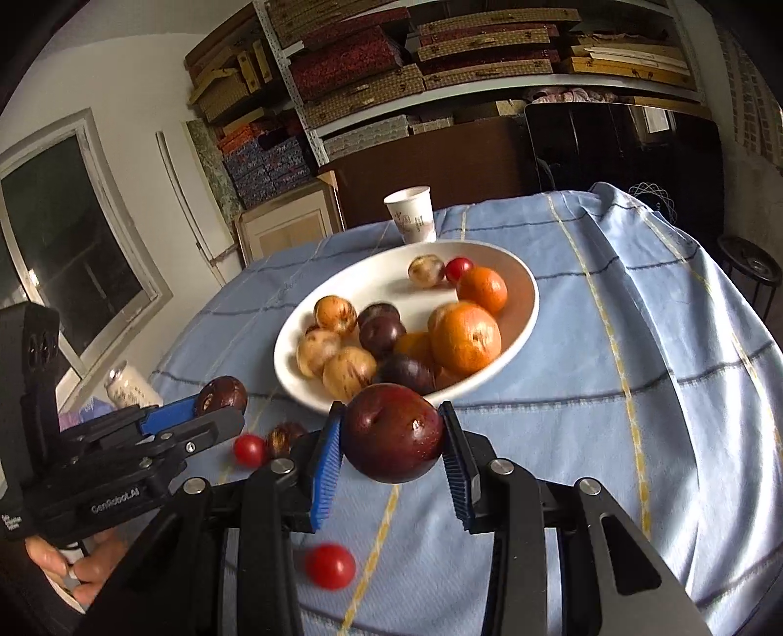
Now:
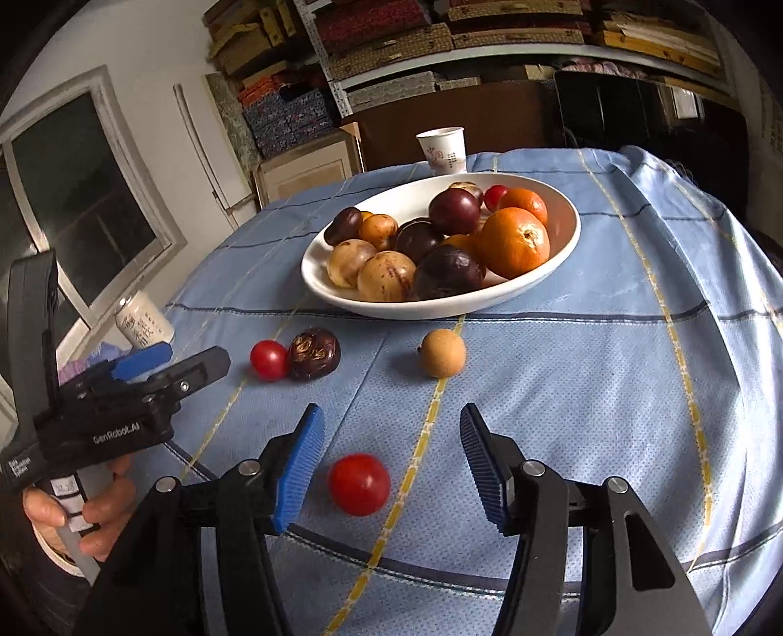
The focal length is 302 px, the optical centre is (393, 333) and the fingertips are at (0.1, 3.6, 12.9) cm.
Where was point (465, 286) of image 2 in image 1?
[418, 391]
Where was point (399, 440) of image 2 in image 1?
[364, 528]
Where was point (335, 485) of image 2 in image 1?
[309, 569]
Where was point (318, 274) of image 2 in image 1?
[289, 364]
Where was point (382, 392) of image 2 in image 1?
[348, 484]
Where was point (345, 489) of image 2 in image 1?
[316, 573]
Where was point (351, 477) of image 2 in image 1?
[324, 562]
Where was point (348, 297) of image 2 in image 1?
[316, 392]
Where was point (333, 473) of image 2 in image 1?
[308, 559]
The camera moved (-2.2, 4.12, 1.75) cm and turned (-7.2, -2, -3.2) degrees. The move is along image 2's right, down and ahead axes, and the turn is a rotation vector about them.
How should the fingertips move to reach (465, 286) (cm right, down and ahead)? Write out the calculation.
Match in image 1: (418, 391)
Lens distortion: small
With the camera's turn undone = (418, 391) rotated by (7.2, 2, 3.2) degrees = (426, 354)
Shift in y = 354 − 286 = 68 px
Pixels from centre = 354 − 333 = 21 px
Depth = (focal length × move down − pixels from centre × move ahead) ÷ shift = (302 × 4.12 − 21 × 1.75) ÷ 68 = (1244.24 − 36.75) ÷ 68 = 1207.49 ÷ 68 = 17.8 cm
Right of the camera = (x − centre x) × depth ÷ focal length = (465 − 393) × 17.8 ÷ 302 = 4.2 cm
Down from the camera = (y − centre y) × depth ÷ focal length = (286 − 333) × 17.8 ÷ 302 = -2.8 cm
From the fingertips = (right, down, depth) − fingertips = (4.2, -2.8, 17.8) − (0.1, 3.6, 12.9) = (4.1, -6.4, 4.9) cm
Between the fingers? no
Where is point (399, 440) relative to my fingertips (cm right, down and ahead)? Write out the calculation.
Match in image 1: (364, 528)
Lens distortion: too large to triangulate
Depth by eye ≈ 15.7 cm
Right of the camera ≈ 0.3 cm
Down from the camera ≈ 5.8 cm
From the fingertips = (right, down, depth) − fingertips = (0.3, 5.8, 15.7) − (0.1, 3.6, 12.9) = (0.2, 2.2, 2.8) cm
Between the fingers? no
